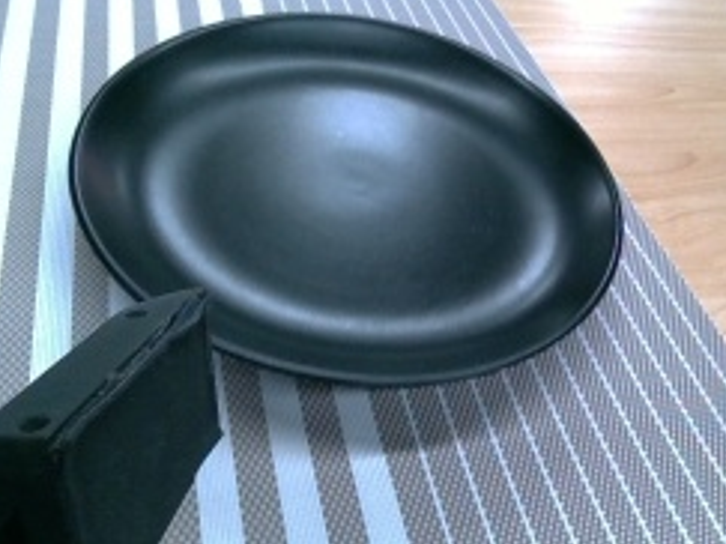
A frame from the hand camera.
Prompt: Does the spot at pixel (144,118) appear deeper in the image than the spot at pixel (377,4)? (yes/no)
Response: no

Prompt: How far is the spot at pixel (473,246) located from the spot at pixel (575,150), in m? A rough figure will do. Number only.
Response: 0.07

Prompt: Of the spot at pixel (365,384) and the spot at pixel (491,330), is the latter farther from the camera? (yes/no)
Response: yes

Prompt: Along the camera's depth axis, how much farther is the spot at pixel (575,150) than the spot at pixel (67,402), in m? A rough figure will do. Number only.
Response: 0.21

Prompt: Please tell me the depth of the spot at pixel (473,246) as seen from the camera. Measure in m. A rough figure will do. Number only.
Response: 0.26

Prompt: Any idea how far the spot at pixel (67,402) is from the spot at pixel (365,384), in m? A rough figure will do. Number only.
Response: 0.12

